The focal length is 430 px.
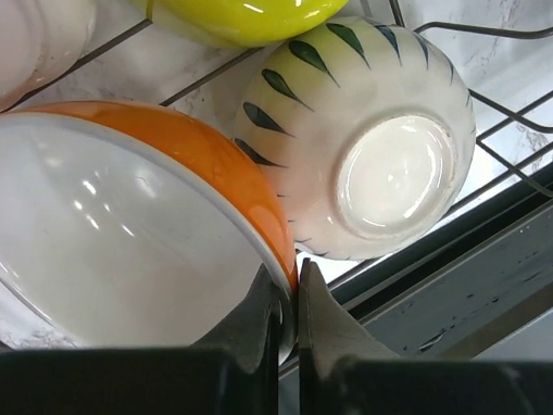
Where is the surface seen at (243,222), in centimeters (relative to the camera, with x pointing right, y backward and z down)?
(-0.8, -10.1, 0.3)

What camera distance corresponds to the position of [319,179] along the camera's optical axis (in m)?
0.159

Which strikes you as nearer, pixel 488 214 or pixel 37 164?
pixel 37 164

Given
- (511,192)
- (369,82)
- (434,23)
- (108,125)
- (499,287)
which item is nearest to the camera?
(108,125)

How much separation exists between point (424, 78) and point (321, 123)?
0.143ft

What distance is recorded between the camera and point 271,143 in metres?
0.164

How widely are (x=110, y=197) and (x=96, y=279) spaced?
0.107 feet

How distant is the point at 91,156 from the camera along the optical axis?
140 mm

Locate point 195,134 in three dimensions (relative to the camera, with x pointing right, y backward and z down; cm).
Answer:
(-2.1, -11.1, -1.9)

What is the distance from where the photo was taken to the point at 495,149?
275mm

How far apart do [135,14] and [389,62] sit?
109 millimetres

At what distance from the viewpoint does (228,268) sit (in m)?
0.156

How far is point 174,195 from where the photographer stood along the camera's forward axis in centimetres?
15.1

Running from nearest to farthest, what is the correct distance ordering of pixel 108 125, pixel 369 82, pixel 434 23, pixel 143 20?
pixel 108 125 → pixel 369 82 → pixel 143 20 → pixel 434 23

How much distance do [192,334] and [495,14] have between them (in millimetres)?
227

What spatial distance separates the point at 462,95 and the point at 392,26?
39 mm

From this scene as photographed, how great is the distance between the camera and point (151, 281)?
16.5cm

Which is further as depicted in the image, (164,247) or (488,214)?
(488,214)

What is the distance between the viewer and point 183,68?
19.9 cm

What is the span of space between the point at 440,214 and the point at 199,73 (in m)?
0.129

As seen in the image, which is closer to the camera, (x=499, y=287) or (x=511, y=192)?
(x=511, y=192)

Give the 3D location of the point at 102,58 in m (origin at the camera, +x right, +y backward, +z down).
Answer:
(-0.075, -0.188, -0.065)

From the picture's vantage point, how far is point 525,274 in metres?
0.340
